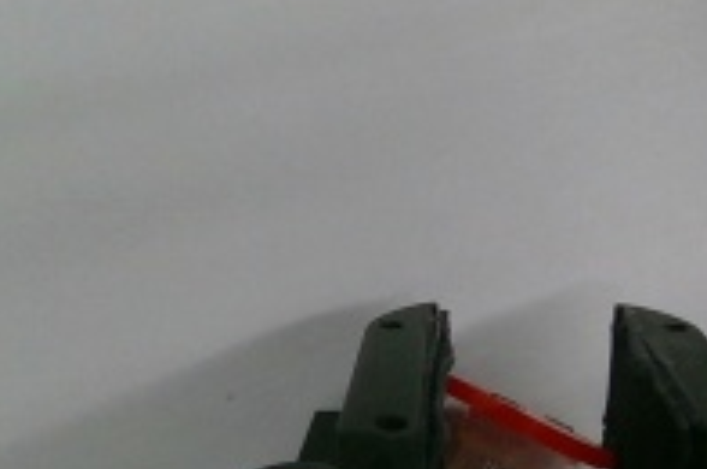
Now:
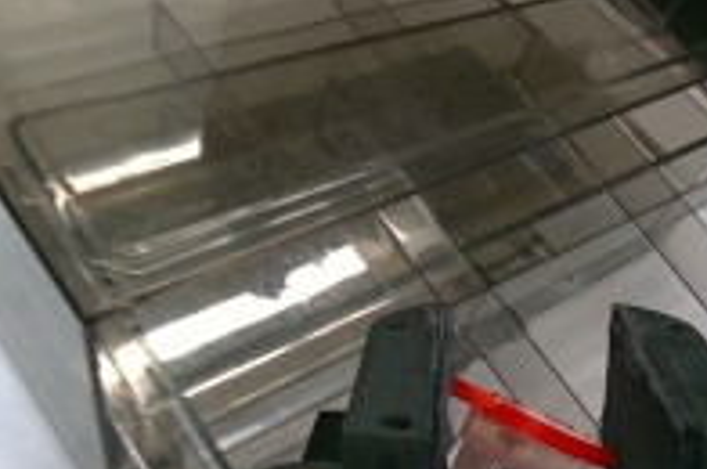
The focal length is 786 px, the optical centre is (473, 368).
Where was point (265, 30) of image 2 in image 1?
out of view
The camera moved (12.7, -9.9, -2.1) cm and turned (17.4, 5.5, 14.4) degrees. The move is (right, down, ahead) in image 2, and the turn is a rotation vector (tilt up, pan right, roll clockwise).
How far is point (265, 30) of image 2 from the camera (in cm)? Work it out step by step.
In image 1: out of view, so can't triangulate
Estimated depth ≈ 26.5 cm
